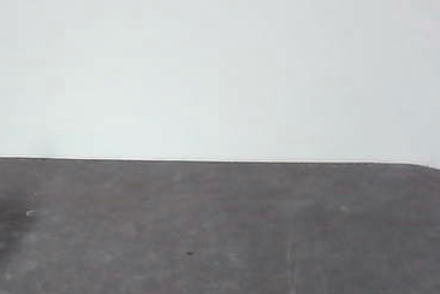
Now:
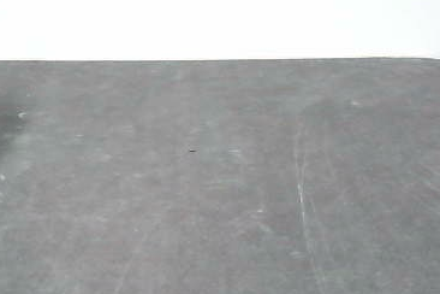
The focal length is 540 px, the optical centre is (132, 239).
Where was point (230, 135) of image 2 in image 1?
[226, 238]
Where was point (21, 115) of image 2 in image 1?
[28, 213]
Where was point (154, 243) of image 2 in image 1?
out of view
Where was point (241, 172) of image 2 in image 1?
[236, 277]
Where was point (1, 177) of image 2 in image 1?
[8, 277]
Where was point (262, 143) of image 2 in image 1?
[256, 248]
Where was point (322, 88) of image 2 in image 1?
[313, 192]
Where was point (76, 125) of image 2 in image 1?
[80, 225]
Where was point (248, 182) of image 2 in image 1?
[243, 287]
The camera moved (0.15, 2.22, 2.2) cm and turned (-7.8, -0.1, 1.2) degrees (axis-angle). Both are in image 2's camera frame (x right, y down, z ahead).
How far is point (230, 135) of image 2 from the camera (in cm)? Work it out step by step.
Same point in image 1: (226, 238)
Lens distortion: small
Corrected for the turn = (226, 238) rotated by (7.8, 0.1, -1.2) degrees = (227, 162)
Disparity in y = 162 − 135 = 27 px
Pixels from centre = 162 − 239 = -77 px
Depth = (focal length × move down − pixels from centre × move ahead) ÷ disparity = (540 × 2.22 − (-77) × 2.2) ÷ 27 = (1198.8 − (-169.4)) ÷ 27 = 1368.2 ÷ 27 = 50.7 cm
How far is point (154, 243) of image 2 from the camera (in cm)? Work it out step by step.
Same point in image 1: out of view, so can't triangulate
Estimated depth ≈ 36.7 cm
